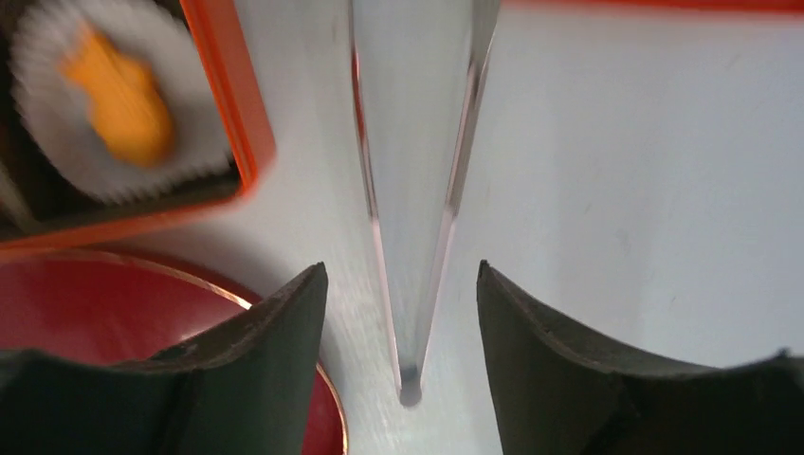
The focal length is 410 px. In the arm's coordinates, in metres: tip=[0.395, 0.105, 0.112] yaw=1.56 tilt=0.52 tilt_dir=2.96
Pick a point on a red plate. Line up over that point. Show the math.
Red plate: at (99, 307)
Where the gripper would land: (385, 192)
Gap right in the image ≈ -0.176 m
Gap up in the image ≈ -0.066 m
Image right, in the arm's axes = (cos(yaw), sin(yaw)) = (cos(1.56), sin(1.56)) = (0.011, 1.000)
Image up, in the arm's axes = (-sin(yaw), cos(yaw)) = (-1.000, 0.011)
Move = gap right × image right + gap up × image up = -0.176 × (0.011, 1.000) + (-0.066) × (-1.000, 0.011) = (0.064, -0.177) m
Target = tip + move = (0.395, 0.105) + (0.064, -0.177) = (0.459, -0.072) m
Distance to move = √(0.064² + (-0.177)²) = 0.188 m
Lined up before the move (within 0.02 m)? 0.188 ≥ 0.02, so no
